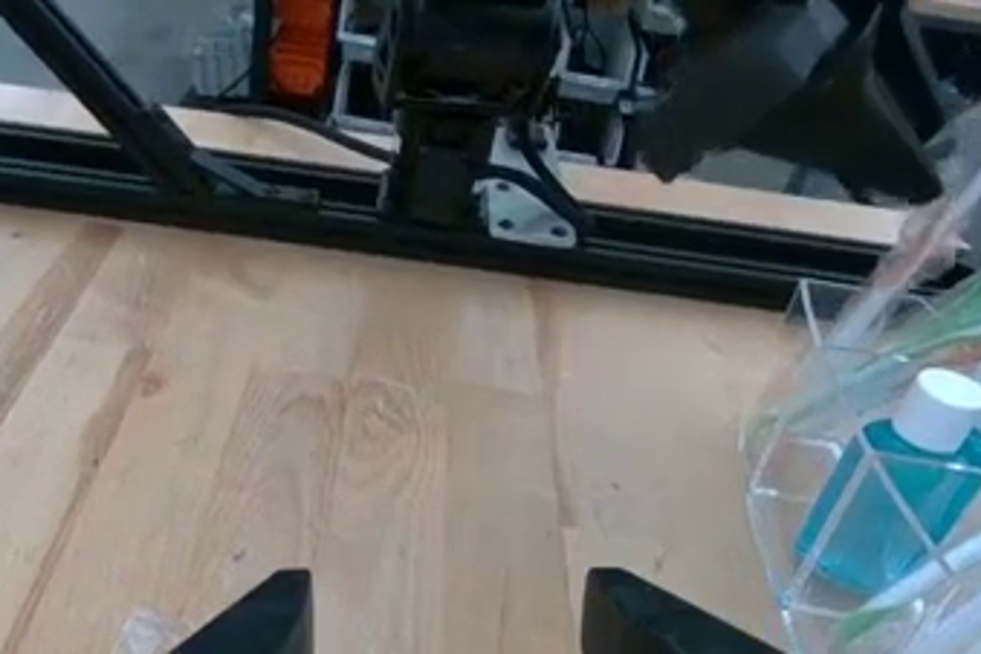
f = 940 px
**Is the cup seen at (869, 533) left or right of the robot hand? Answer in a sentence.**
To line up with the cup seen at (869, 533), the gripper must shift right.

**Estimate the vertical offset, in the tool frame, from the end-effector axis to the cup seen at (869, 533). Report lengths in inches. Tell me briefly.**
Move the gripper 3.7 in down.

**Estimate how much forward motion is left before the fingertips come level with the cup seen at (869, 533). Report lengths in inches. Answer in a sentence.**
The gripper's remaining advance to be level with the cup seen at (869, 533) is 8.3 in.

